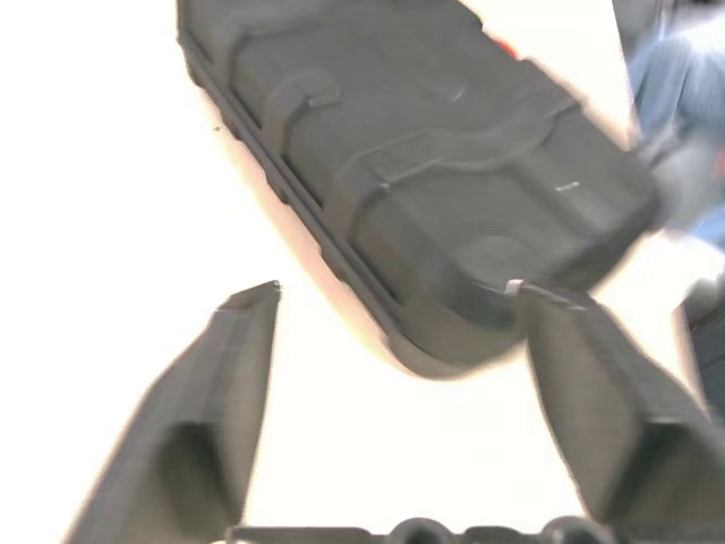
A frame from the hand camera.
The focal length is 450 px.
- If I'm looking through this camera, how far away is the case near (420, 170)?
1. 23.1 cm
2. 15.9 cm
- 2
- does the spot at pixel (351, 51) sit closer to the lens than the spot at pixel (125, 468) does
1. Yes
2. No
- 2
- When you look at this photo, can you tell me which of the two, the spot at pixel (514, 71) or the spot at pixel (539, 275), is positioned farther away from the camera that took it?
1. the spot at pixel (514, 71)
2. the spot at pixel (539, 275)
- 1
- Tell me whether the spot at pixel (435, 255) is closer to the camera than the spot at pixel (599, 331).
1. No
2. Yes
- 1
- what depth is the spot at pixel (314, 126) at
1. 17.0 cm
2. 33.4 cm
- 1
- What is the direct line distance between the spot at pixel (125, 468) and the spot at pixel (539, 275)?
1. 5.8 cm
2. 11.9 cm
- 2
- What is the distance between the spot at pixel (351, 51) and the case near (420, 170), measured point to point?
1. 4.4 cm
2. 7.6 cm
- 2
